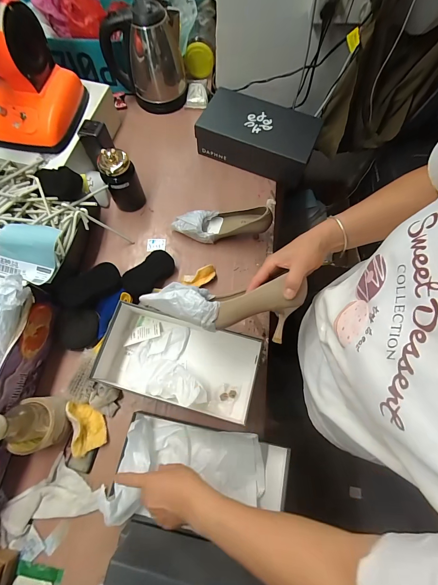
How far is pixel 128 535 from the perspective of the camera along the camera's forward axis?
439 millimetres

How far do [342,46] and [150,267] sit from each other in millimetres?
696

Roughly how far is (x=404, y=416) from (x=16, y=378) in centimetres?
59.0

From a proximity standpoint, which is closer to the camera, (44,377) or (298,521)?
(298,521)

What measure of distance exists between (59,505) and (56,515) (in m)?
0.02

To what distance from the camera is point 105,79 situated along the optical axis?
81.1cm

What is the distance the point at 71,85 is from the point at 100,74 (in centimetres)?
19.4

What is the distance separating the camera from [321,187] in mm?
1152

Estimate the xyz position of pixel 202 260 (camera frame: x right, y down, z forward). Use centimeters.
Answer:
(-4.2, -7.9, 68.8)

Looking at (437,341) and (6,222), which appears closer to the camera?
(437,341)

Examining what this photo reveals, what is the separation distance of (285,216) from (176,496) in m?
1.02

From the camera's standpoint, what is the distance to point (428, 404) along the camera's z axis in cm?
21.8

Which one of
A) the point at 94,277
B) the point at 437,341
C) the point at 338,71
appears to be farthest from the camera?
the point at 338,71

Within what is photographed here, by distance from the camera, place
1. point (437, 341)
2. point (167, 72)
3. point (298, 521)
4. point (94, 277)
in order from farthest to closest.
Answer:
point (167, 72)
point (94, 277)
point (298, 521)
point (437, 341)

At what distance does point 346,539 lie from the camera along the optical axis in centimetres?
31.6

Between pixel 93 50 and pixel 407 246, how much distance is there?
90.6cm

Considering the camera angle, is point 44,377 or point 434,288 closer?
point 434,288

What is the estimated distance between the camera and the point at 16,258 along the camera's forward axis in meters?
0.55

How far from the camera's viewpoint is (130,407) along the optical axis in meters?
0.59

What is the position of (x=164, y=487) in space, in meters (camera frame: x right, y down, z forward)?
(-0.078, 0.280, 0.419)

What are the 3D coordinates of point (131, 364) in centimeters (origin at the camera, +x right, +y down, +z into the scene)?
(-17.3, 14.2, 56.7)

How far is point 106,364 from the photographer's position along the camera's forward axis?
609mm

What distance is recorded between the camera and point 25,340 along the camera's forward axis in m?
0.52
